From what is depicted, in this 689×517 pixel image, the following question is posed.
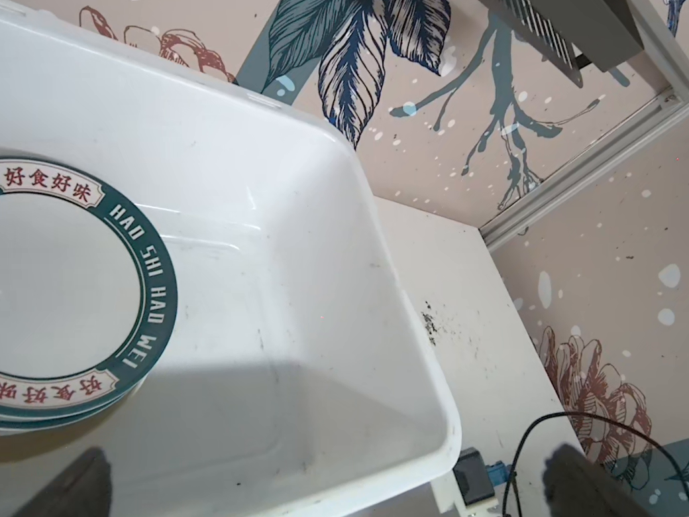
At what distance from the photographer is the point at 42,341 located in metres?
0.283

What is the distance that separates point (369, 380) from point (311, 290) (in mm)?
109

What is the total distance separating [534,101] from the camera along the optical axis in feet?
2.279

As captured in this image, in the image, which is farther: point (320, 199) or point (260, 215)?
point (260, 215)

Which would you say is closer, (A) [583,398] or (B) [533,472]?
(B) [533,472]

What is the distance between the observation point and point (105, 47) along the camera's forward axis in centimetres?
30.4

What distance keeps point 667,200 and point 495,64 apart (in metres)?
0.383

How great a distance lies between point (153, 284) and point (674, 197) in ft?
2.618

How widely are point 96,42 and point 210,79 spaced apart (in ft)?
0.295

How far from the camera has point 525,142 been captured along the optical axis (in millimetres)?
772

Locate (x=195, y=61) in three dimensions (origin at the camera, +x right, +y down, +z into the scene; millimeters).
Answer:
(-167, -207, 476)

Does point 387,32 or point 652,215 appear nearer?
point 387,32

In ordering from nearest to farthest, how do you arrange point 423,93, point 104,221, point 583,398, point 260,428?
point 104,221, point 260,428, point 423,93, point 583,398

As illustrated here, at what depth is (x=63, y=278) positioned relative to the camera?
310 millimetres

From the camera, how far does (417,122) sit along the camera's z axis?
665 millimetres

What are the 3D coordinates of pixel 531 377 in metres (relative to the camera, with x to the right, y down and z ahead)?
(0.305, 0.177, 0.767)

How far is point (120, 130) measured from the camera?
357mm

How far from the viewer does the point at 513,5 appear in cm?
36.6

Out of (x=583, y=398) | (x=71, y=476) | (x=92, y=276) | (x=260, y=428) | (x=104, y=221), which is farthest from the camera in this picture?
(x=583, y=398)

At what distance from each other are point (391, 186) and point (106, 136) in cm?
49.8

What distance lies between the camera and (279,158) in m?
0.451

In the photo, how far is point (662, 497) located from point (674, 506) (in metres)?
0.016

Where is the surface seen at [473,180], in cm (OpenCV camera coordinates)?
(23.6, -13.8, 82.7)
